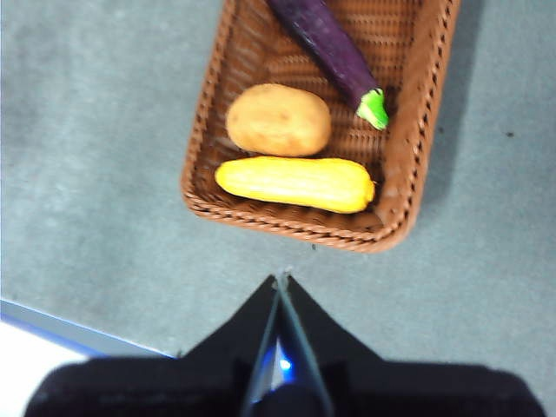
(1) From the image, estimate how long the brown potato really is. Report lengths in cm. No need to be exact. Reply in plain English.
Solution: I'd guess 9cm.
(2) Can I get the width of the brown potato in cm? No need to be exact. Reply in plain English.
Solution: About 5cm across.
(3) width check, the yellow corn cob vs 2.1cm: is it wider
Write 1 for yes and 0 for no.
Solution: 1
